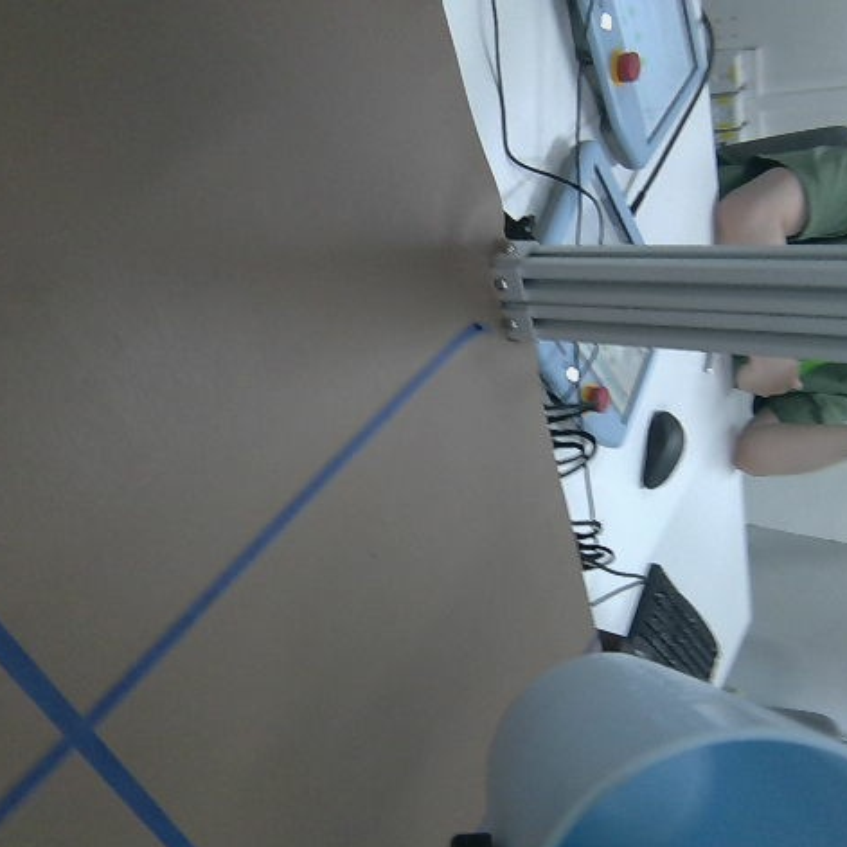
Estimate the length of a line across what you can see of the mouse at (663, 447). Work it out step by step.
Actual size ≈ 9.8 cm
Edges: (658, 486), (669, 415)
Apparent size = √((669 − 658)² + (486 − 415)²) = 72 px
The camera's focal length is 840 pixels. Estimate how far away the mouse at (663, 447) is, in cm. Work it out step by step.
Depth = focal length × actual size / apparent size = 840 × 9.8 / 72 = 114.3 cm
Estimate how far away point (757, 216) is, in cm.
118.9
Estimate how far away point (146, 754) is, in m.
0.400
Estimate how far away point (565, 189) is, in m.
0.805
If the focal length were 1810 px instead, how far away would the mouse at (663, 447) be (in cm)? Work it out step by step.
Depth = focal length × actual size / apparent size = 1810 × 9.8 / 72 = 246.4 cm
